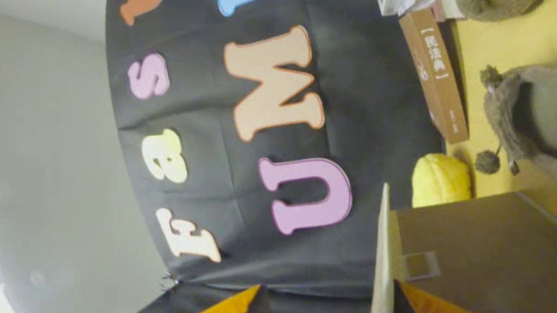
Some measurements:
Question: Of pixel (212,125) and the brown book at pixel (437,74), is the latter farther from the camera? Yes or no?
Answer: No

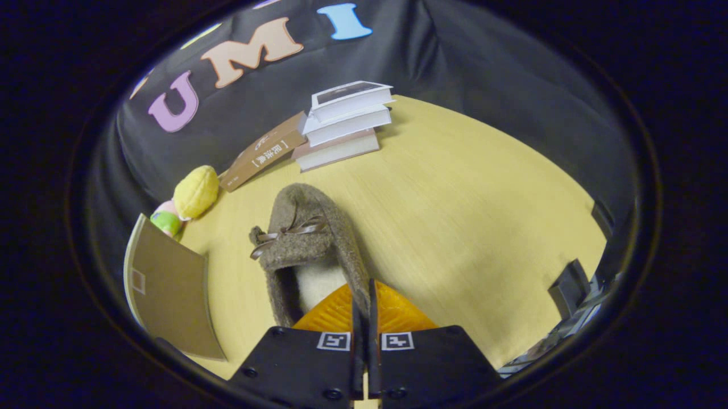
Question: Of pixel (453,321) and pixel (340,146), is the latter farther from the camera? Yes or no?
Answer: Yes

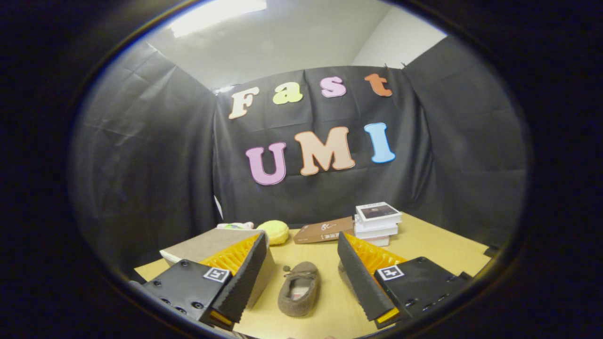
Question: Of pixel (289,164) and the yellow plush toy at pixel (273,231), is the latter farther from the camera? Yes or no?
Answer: No

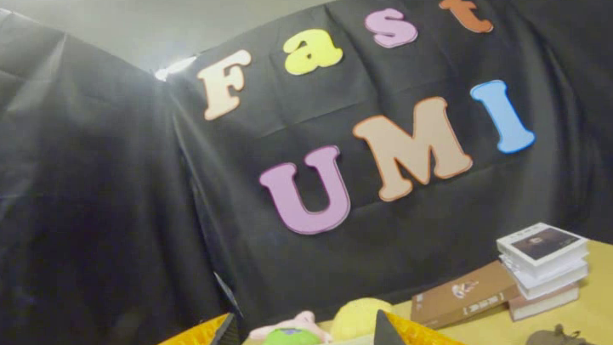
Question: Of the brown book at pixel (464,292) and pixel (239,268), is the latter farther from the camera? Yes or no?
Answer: Yes

